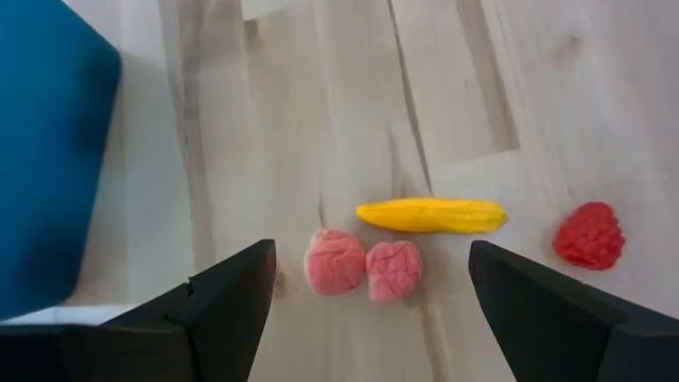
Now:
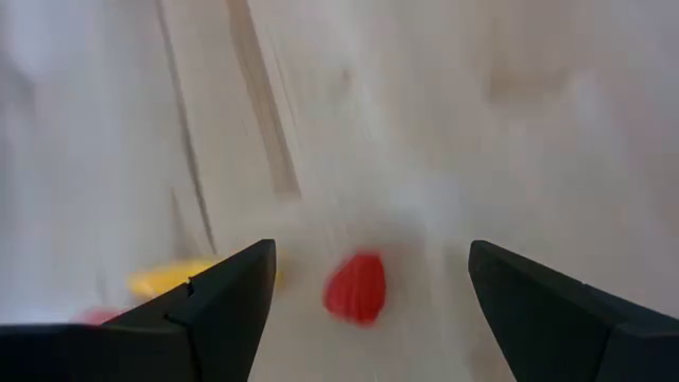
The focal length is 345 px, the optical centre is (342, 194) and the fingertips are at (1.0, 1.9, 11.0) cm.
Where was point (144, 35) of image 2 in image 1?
out of view
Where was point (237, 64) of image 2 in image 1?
[458, 24]
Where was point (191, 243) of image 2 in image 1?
[409, 185]
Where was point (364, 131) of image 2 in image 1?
[591, 93]
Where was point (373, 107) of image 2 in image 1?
[603, 72]
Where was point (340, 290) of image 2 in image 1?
[571, 236]
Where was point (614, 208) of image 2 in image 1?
out of view
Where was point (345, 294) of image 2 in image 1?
[577, 241]
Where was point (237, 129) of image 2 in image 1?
[457, 87]
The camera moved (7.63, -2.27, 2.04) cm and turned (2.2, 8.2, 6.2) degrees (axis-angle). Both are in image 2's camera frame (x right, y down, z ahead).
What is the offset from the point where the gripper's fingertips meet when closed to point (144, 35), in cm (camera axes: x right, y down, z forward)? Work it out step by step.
In image 1: out of view, so can't triangulate
Estimated depth ≈ 17.8 cm
Right of the camera = (x − centre x) × depth ÷ focal length = (144 − 342) × 17.8 ÷ 345 = -10.2 cm
Down from the camera = (y − centre y) × depth ÷ focal length = (35 − 194) × 17.8 ÷ 345 = -8.2 cm
Offset = (right, down, depth) − fingertips = (-10.2, -8.2, 17.8) − (1.0, 1.9, 11.0) = (-11.2, -10.1, 6.8) cm
If I closed now, would that point be between the fingertips? no
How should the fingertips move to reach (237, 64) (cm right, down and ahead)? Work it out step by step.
In image 1: (458, 24)
Lens distortion: small
Corrected for the turn = (458, 24) rotated by (-2.2, -8.2, -6.2) degrees = (387, 37)
Shift in x = 387 − 237 = 150 px
Pixels from centre = 387 − 342 = 45 px
Depth = (focal length × move right − pixels from centre × move ahead) ÷ shift = (345 × 7.63 − 45 × 2.04) ÷ 150 = (2632.35 − 91.8) ÷ 150 = 2540.55 ÷ 150 = 16.9 cm
Right of the camera = (x − centre x) × depth ÷ focal length = (237 − 342) × 16.9 ÷ 345 = -5.1 cm
Down from the camera = (y − centre y) × depth ÷ focal length = (64 − 194) × 16.9 ÷ 345 = -6.4 cm
Offset = (right, down, depth) − fingertips = (-5.1, -6.4, 16.9) − (1.0, 1.9, 11.0) = (-6.1, -8.3, 5.9) cm
If I closed now, would that point be between the fingertips? no
